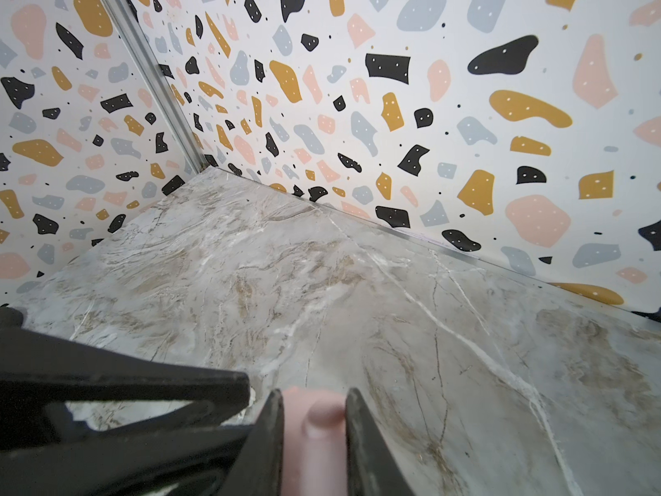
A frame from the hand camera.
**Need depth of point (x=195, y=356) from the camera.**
Roughly 0.331 m.

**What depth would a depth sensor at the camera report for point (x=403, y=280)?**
Approximately 0.357 m.

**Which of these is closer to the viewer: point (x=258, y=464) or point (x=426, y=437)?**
Point (x=258, y=464) is closer.

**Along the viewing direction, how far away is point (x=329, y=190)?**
Its depth is about 0.488 m.

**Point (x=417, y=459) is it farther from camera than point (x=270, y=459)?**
Yes.

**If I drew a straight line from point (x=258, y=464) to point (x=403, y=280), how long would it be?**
Roughly 0.312 m in a straight line.

